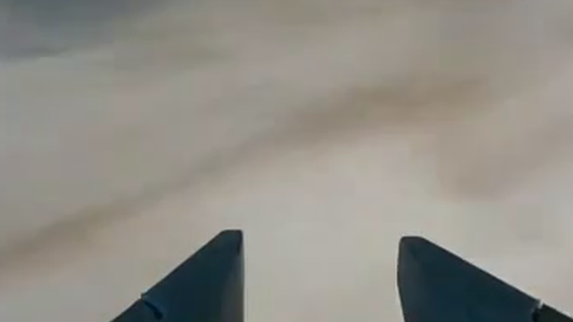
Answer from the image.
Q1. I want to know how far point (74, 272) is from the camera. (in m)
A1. 0.170 m

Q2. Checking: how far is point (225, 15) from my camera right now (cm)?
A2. 20.3 cm

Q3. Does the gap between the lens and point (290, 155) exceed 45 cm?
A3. nope

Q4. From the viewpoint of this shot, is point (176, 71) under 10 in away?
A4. yep

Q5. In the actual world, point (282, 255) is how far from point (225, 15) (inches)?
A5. 3.6 in

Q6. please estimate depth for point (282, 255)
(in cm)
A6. 19.8 cm

